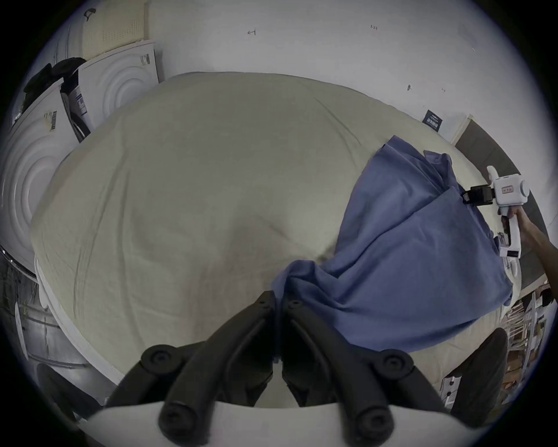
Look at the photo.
**I'd like the distance from the camera to the spot at pixel [241, 270].
1. 13 centimetres
2. 1 centimetre
3. 6 centimetres
4. 3 centimetres**
1.

**Pick the nearer of the spot at pixel [232, 221] and the spot at pixel [238, 271].
1. the spot at pixel [238, 271]
2. the spot at pixel [232, 221]**
1.

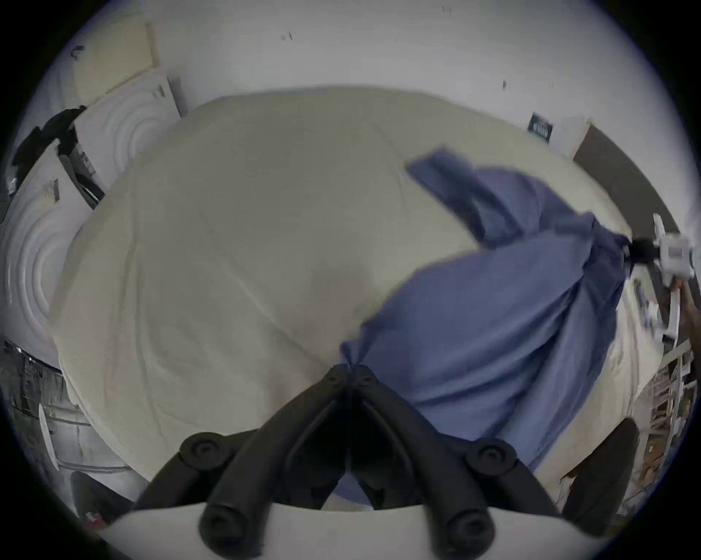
**I'd like the distance from the camera to the spot at pixel [216, 381].
1. 20 centimetres
2. 32 centimetres
3. 13 centimetres**
3.

**Pick the nearer of the spot at pixel [242, 187] and the spot at pixel [218, 272].
1. the spot at pixel [242, 187]
2. the spot at pixel [218, 272]**
2.

